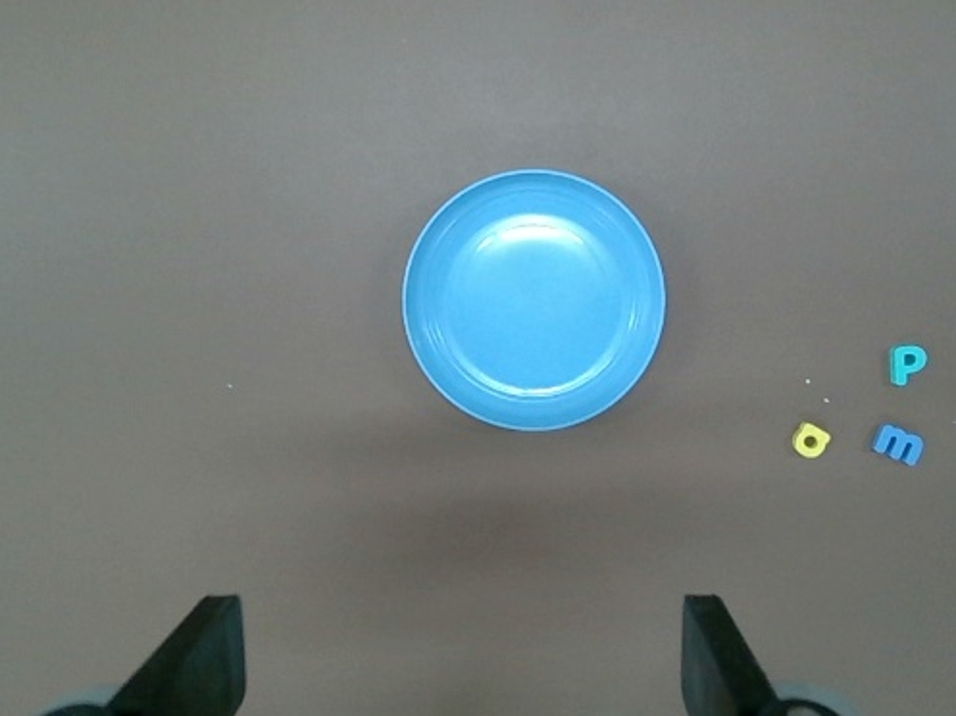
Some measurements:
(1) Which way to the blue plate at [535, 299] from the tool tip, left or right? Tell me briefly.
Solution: Right, judging by the image.
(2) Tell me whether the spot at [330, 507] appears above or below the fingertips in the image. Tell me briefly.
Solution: The spot at [330, 507] appears above the fingertips in the image.
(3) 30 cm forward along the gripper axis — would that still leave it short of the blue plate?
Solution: Yes.
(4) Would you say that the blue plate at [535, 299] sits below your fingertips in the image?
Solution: No.
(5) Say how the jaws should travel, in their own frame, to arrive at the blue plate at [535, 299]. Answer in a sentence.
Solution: The gripper should go 2.8 cm right, 4.9 cm up and 42.1 cm forward.
